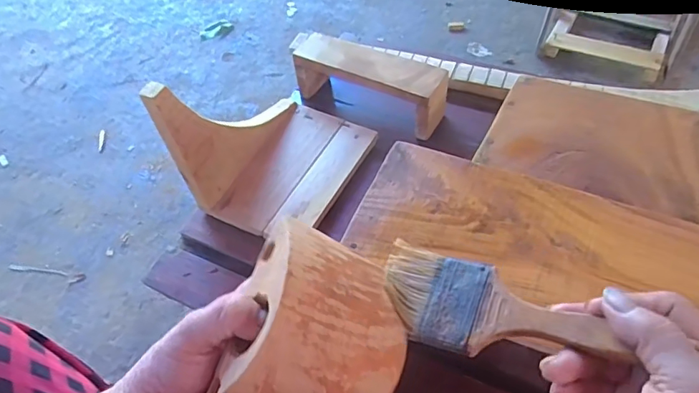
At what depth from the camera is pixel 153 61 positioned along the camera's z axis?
1.17 m

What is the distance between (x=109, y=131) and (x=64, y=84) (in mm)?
222

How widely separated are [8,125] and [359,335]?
3.642ft

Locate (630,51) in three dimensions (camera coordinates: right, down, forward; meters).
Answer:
(0.553, -0.284, 1.000)

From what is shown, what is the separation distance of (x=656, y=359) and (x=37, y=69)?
135.3 centimetres

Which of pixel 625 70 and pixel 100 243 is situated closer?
pixel 100 243

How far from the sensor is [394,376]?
1.011ft

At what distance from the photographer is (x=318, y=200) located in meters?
0.62

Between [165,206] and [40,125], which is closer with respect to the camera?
[165,206]

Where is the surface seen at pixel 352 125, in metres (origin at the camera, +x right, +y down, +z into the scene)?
(0.003, -0.097, 0.696)

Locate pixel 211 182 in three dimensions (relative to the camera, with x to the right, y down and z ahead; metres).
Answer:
(-0.165, -0.017, 0.607)

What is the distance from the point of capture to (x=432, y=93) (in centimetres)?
65.1

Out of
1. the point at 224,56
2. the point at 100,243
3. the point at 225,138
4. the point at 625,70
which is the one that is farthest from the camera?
the point at 224,56

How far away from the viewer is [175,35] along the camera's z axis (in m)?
1.24

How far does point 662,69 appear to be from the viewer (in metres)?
0.97

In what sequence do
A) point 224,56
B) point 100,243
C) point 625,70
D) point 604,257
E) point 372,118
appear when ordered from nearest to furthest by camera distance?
point 604,257 < point 372,118 < point 100,243 < point 625,70 < point 224,56

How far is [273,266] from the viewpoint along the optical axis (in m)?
0.29

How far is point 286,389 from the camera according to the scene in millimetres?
276

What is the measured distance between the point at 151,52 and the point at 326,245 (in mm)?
1058

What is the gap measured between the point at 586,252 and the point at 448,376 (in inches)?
7.04

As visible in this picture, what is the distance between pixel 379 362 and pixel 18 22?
148.6 cm

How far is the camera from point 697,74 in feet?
3.31

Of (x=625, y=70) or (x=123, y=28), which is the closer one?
(x=625, y=70)
